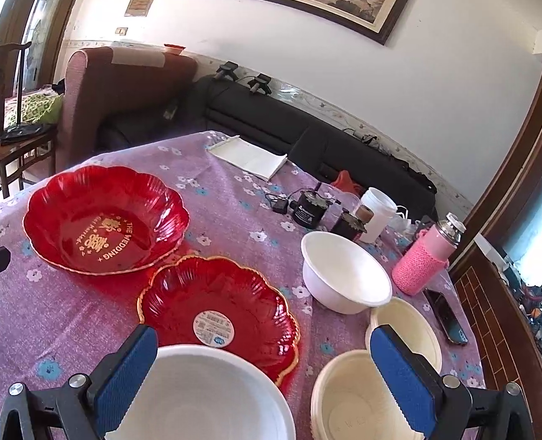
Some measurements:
**Question:** How far are point (136,99) and the large red scalloped plate seen at (105,220) from each other (inches)?
**Answer:** 53.9 inches

**Question:** What distance is the small red scalloped plate seen at (222,314) from the camera at (inches)?
**Answer:** 10.4 inches

**Question:** Locate a phone with one point.
**Answer:** (448,316)

**Question:** Point to the pink flask, then give the depth in inches.
**Answer:** (425,259), 17.0 inches

**Question:** What distance separates point (479,196) from the camera (inches)?
**Answer:** 59.4 inches

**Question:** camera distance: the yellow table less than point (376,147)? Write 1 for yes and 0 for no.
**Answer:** no yellow table in view

**Question:** Please tell me the depth of point (187,113) as seen from the camera. [inches]
**Answer:** 59.9 inches

